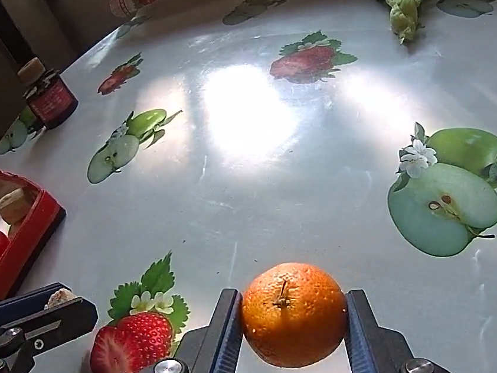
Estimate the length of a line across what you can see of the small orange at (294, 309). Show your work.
True size ≈ 3.5 cm
Edge pixels: (294, 262), (294, 368)
Size in the image = 368 - 262 = 106 px
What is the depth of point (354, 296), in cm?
11.3
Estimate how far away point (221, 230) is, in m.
0.207
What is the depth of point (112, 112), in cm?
35.3
